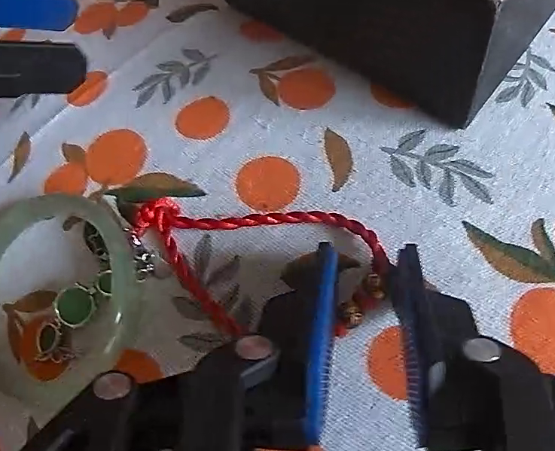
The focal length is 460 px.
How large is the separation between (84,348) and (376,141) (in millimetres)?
117

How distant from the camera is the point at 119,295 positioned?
5.16 inches

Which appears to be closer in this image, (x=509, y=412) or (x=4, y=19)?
(x=509, y=412)

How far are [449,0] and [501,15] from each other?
0.01 meters

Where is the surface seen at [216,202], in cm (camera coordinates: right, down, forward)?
(-2.0, -0.7, 15.0)

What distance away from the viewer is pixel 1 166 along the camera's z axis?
17.2 cm

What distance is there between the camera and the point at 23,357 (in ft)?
0.44

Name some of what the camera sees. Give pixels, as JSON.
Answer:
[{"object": "pale green jade bangle", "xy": [50, 301]}, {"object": "red cord bracelet", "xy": [265, 233]}]

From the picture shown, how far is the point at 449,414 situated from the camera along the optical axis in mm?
72

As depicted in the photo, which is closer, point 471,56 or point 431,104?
point 471,56

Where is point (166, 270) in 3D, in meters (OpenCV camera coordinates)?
(-0.035, 0.015, 0.141)

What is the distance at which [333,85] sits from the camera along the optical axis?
166 millimetres

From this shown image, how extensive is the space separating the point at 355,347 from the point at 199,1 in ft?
0.56

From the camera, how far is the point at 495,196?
0.14 metres

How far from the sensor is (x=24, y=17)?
16.3 centimetres

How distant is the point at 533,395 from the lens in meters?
0.07

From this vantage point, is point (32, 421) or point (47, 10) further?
point (47, 10)

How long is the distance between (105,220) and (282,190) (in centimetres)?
5.8
